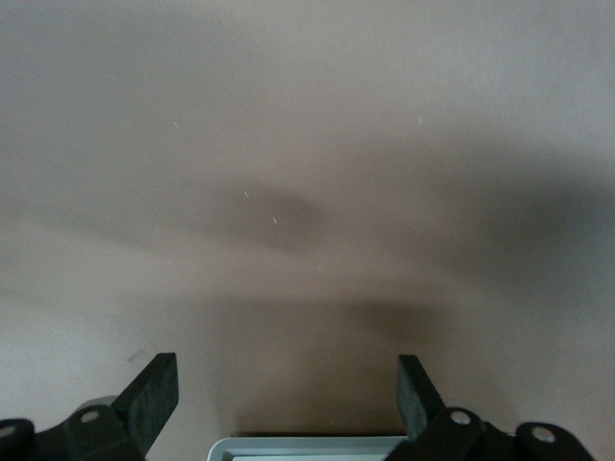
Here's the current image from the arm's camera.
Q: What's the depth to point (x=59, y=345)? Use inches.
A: It's 12.1 in away.
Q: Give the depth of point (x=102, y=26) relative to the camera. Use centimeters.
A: That's 20.4 cm.
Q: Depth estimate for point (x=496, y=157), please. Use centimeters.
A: Depth: 22.5 cm.
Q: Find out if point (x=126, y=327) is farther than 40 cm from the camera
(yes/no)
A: no
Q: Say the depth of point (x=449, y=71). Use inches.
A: 8.1 in, roughly.
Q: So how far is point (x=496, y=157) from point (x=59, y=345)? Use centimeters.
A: Looks like 36.2 cm.
